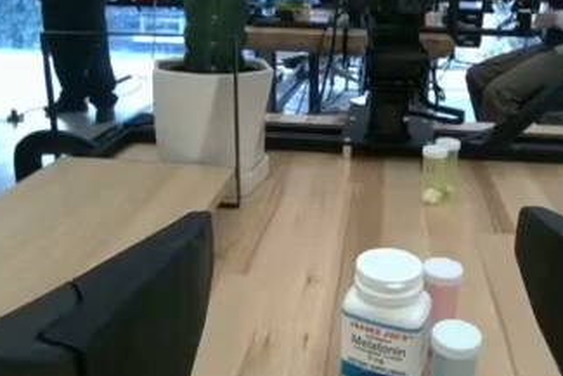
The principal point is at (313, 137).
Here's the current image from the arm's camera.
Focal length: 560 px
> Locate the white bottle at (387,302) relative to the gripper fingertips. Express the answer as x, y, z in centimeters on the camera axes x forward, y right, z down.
[20.3, 3.1, 7.3]
